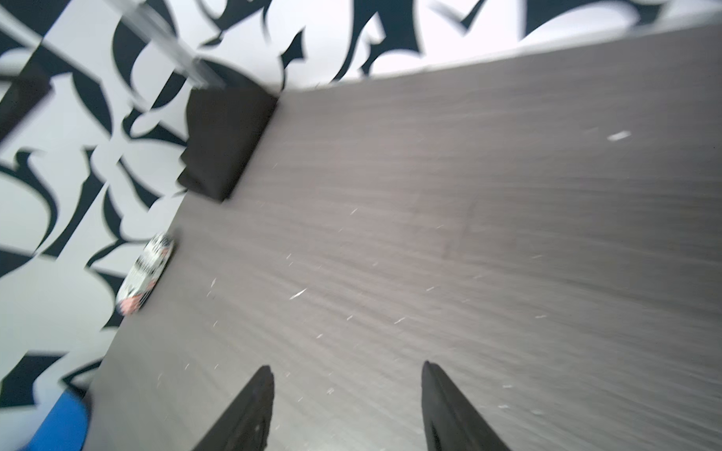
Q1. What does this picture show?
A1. It shows a grey wood-grain surface scattered with small pale bits, with a black-and-white patterned backdrop along the far and left sides and two dark gripper fingers at the bottom.

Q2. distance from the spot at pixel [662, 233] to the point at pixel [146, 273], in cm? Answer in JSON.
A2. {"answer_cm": 70.1}

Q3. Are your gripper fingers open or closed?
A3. They are open, with a gap between them.

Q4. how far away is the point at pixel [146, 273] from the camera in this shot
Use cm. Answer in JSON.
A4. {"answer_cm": 49.0}

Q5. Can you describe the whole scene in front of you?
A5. You are looking at a grey, wood-grained surface with many small pale bits scattered over it. A bold black-and-white pattern borders it at the top and left, where there is a dark, blocky object, a small whitish item with reddish marks and part of something blue. Your two dark gripper fingers reach in from the bottom edge.

